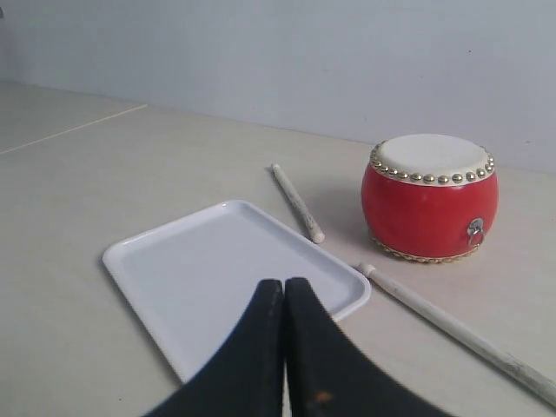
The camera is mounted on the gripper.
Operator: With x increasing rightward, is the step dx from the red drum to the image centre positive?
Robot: no
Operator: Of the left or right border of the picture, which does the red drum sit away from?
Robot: left
